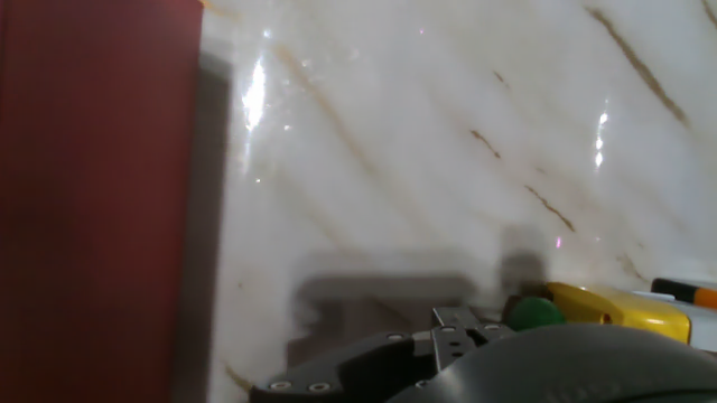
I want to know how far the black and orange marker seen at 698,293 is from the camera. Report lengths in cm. 25.9 centimetres
